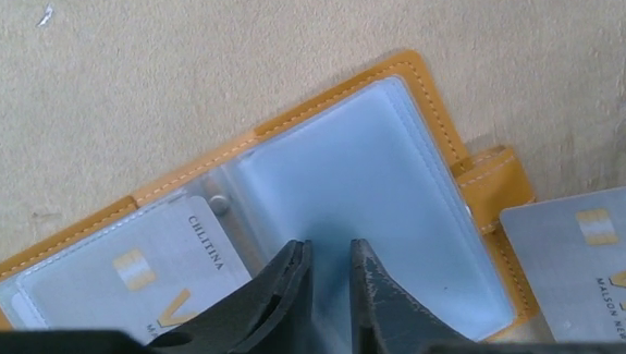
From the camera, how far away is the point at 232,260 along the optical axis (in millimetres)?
151

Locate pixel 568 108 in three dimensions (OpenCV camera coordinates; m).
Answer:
(0.091, -0.024, 0.158)

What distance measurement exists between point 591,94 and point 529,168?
0.115 ft

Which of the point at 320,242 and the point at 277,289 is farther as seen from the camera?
the point at 320,242

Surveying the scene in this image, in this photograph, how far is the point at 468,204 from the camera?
0.157 metres

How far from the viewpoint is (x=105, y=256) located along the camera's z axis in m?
0.150

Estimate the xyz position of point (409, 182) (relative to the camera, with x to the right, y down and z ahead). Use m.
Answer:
(0.033, 0.002, 0.155)

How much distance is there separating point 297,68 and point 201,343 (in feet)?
0.332

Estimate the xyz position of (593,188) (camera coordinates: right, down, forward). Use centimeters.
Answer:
(10.2, 0.4, 16.1)

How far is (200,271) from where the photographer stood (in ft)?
0.493

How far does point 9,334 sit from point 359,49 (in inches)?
5.24

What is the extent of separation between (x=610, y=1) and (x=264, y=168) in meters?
0.134

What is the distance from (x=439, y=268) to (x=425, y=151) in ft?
0.132

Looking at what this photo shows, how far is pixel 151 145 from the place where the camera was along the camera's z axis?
0.495 ft

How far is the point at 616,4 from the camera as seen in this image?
155 mm

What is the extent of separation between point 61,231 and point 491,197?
14.0 cm

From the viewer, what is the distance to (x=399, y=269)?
0.157 meters

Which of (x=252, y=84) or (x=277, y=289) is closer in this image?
(x=277, y=289)

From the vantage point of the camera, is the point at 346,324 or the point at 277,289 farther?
the point at 346,324

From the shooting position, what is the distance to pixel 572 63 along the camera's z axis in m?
0.156

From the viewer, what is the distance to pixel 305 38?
150 mm
